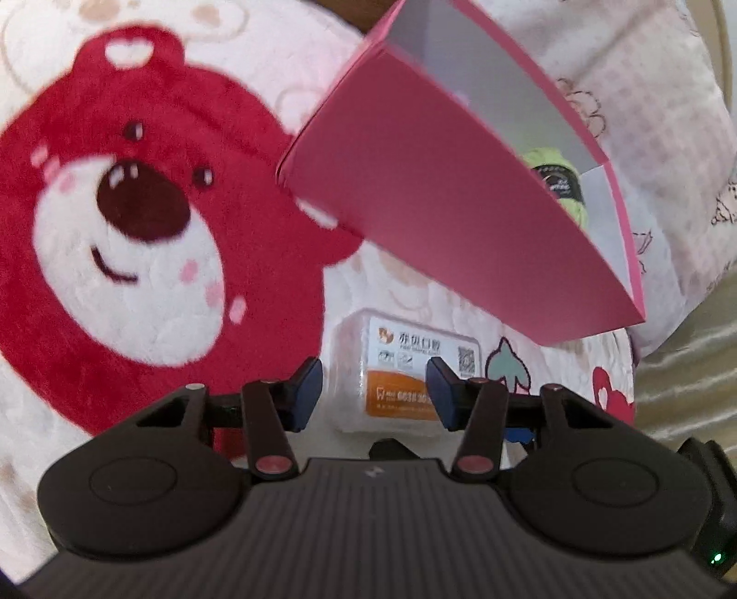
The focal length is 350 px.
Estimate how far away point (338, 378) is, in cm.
15.8
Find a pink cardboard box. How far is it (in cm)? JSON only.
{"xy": [413, 144], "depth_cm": 13.8}
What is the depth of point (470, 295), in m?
0.24
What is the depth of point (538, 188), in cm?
13.9
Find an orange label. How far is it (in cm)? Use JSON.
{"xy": [392, 394], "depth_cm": 14.6}
